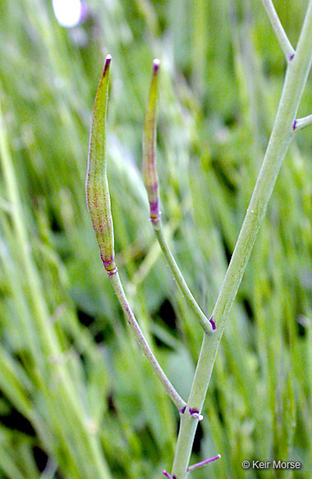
1. Let me know whether the pale green stem at pixel (142, 341) is farther from the camera than 6 cm.
yep
2. Under 6 cm from the camera, the purple-tipped seed pod at pixel (101, 175)?
nope
3. Pixel (97, 142) — depth in cm? Number only.
11.0
4. Estimate the distance that separates the pale green stem at pixel (142, 341) and the purple-tipped seed pod at pixel (101, 175). Answer in cm. Number only.
2.7
5. Pixel (102, 237) closer than 4.8 cm to the lens?
nope
6. What distance separates pixel (96, 125) from the camera in cm? Number only.
10.9
7. How far does pixel (96, 125) sit from pixel (294, 89) in cm? Number only.
3.2
8. Camera-to-pixel (294, 89) range in cm? Number only.
12.1
